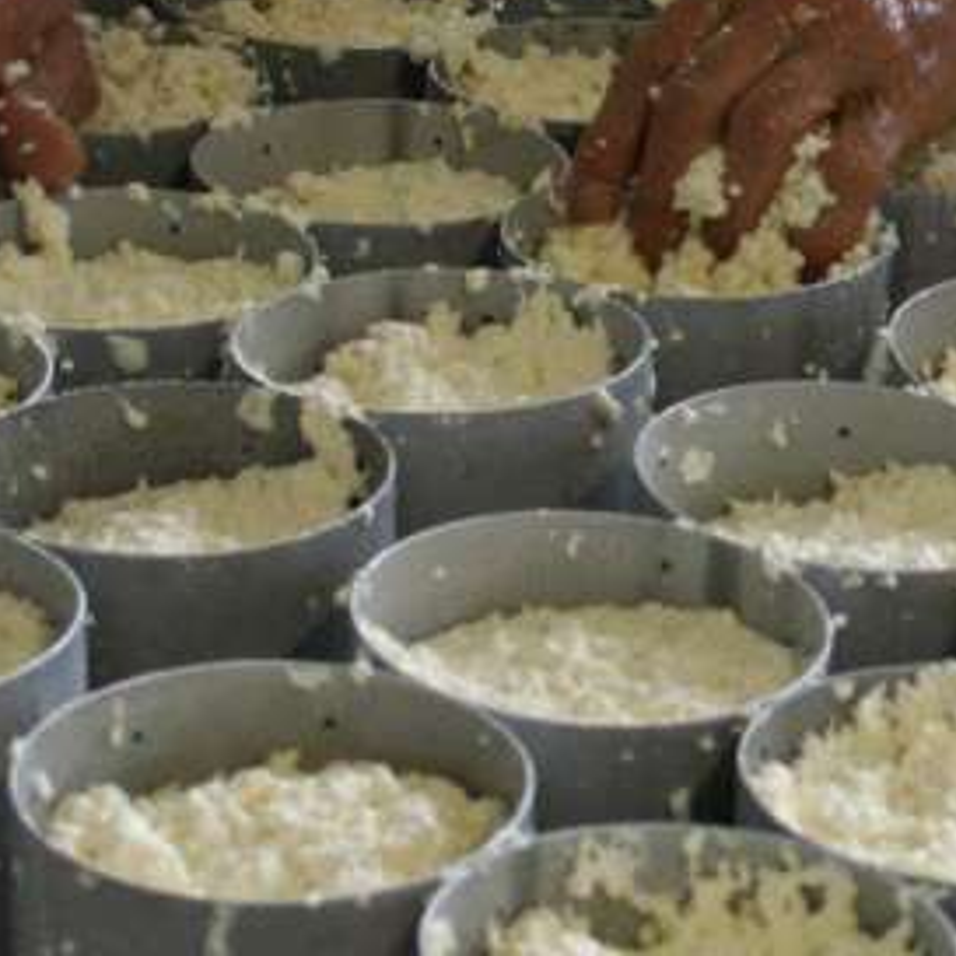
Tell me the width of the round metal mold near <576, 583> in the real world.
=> 10 cm
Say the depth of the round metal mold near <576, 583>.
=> 128 cm
